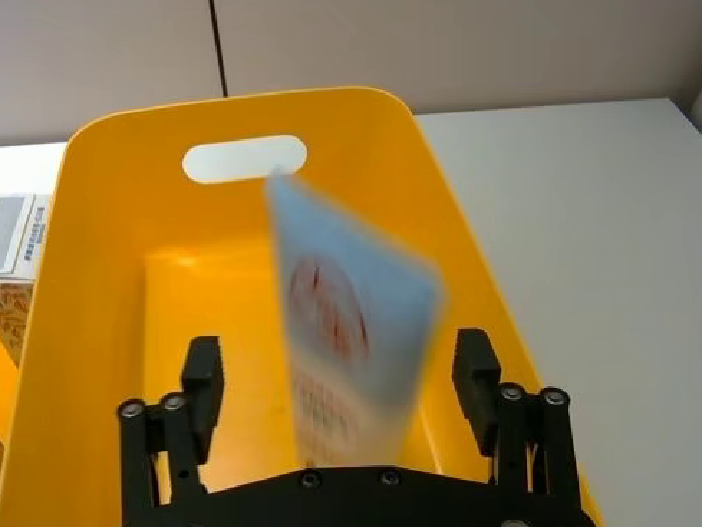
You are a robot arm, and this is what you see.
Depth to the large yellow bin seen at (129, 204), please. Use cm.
34.8
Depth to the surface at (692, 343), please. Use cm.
35.4
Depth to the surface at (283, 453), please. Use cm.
30.8
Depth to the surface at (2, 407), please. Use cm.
31.7
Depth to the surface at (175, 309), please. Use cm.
36.7
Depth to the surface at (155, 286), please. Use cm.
37.6
